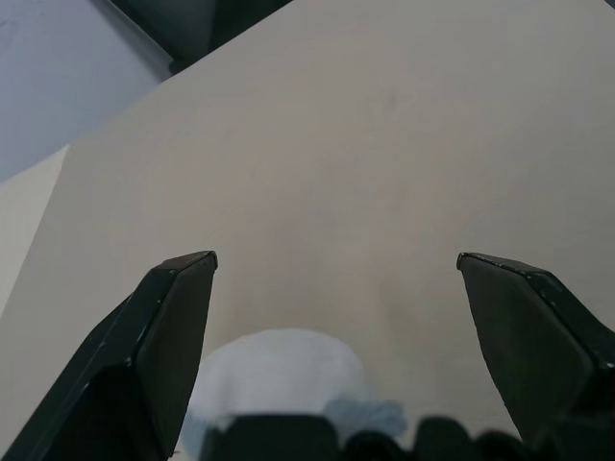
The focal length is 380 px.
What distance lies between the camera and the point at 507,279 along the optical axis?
8.1 cm

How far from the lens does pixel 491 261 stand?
0.295 ft

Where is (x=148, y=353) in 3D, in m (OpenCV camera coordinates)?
(-0.025, 0.020, 0.061)

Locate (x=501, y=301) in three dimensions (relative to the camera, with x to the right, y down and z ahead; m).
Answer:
(0.043, 0.016, 0.083)

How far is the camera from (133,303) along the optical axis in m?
0.068

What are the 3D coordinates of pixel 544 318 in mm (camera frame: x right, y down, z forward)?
(44, 16, 69)

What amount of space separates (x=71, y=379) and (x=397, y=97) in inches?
11.94

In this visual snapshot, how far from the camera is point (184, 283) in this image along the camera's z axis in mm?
79

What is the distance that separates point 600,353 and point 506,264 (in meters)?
0.028

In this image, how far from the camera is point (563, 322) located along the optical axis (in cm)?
6.5

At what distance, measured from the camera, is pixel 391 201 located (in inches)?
10.09

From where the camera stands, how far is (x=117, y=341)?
0.061 m

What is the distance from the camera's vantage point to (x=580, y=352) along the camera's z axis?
0.200 ft

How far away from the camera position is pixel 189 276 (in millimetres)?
82
